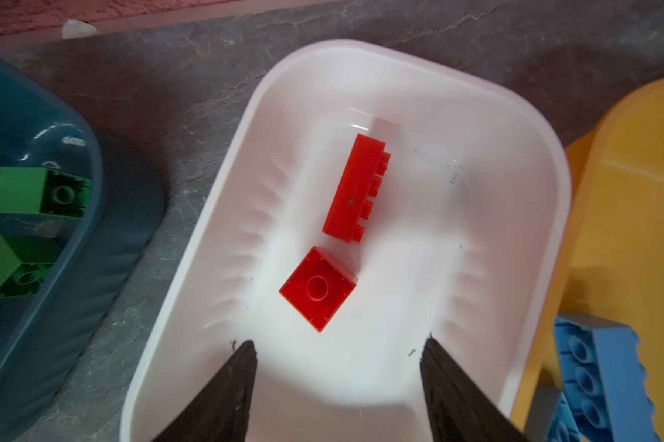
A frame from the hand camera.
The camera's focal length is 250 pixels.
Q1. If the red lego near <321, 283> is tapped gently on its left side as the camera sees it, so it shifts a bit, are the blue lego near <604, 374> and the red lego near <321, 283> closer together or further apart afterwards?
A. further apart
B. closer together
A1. B. closer together

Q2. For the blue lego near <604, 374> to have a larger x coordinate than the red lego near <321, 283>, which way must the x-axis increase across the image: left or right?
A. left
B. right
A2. B. right

